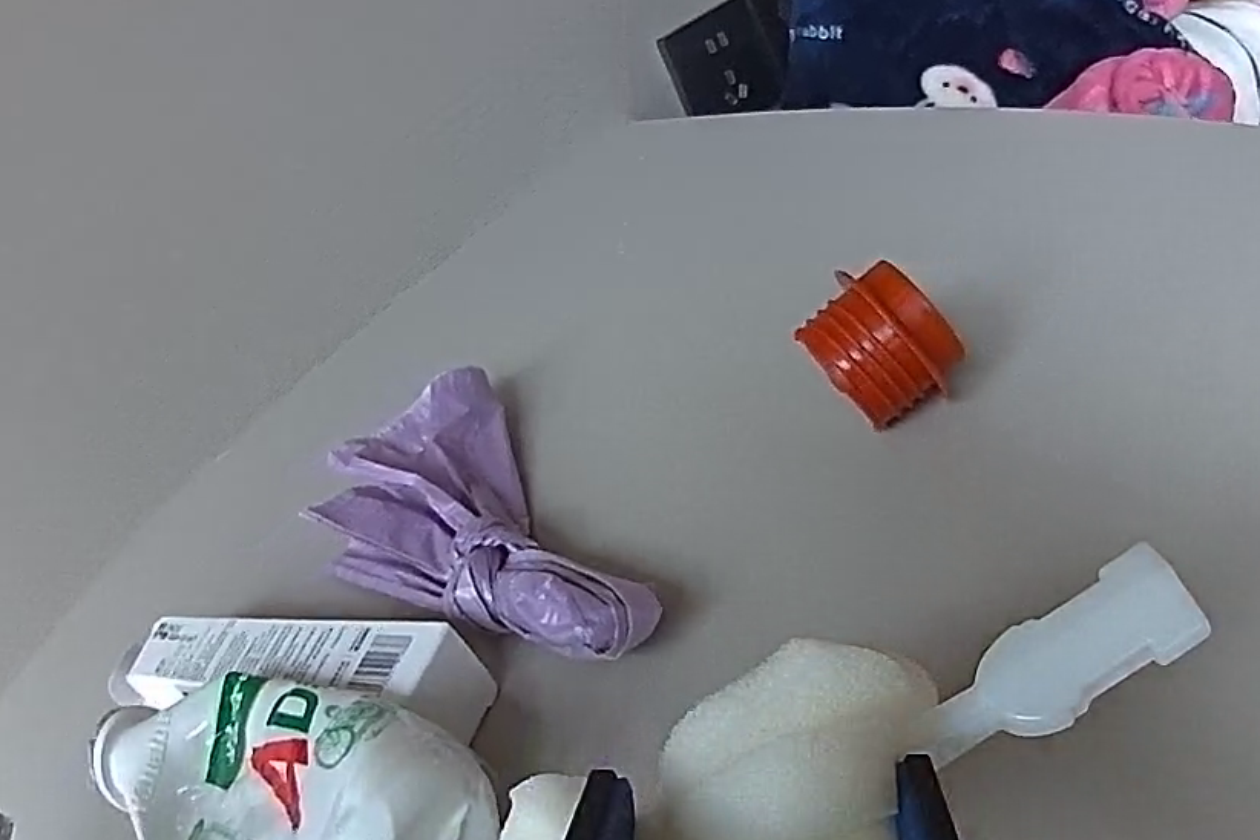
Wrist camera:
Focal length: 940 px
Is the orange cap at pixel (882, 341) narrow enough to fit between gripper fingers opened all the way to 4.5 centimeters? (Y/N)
Y.
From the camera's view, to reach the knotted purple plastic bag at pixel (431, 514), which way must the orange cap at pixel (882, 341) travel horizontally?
Left.
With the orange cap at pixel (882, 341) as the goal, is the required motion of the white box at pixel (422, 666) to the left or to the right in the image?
Right.
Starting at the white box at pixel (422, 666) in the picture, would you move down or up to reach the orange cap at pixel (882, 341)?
Up.
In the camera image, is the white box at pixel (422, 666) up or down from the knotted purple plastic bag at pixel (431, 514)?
Down.
